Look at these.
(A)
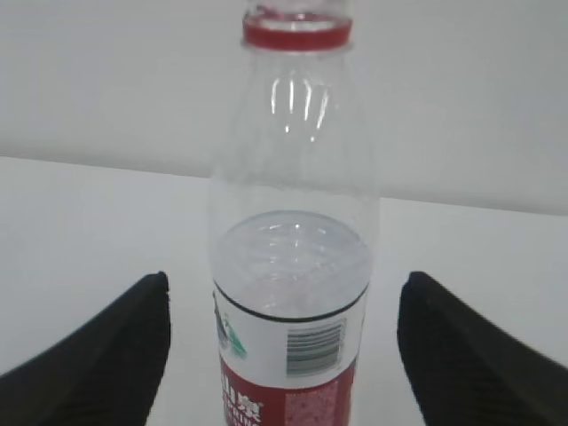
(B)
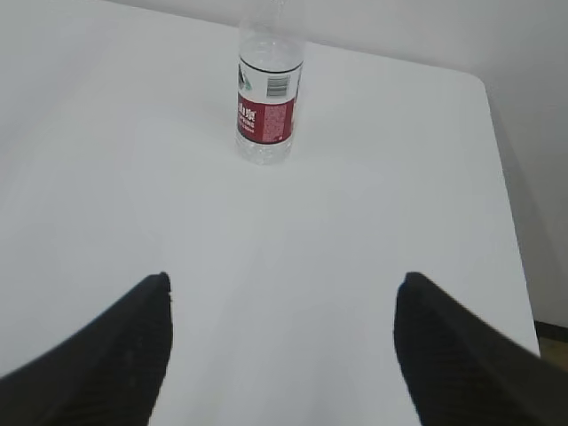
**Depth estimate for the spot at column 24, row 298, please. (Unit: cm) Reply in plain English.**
Measured from the camera, the spot at column 24, row 298 is 36.3 cm away.

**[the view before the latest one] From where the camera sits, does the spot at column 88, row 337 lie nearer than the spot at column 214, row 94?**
yes

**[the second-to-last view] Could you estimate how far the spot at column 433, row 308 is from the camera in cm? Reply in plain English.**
The distance from the camera to the spot at column 433, row 308 is 9.7 cm.

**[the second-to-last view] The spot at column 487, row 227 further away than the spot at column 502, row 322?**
yes

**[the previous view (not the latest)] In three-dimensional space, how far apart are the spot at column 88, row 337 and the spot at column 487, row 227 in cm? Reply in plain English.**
A straight line from the spot at column 88, row 337 to the spot at column 487, row 227 would be 39.5 cm long.

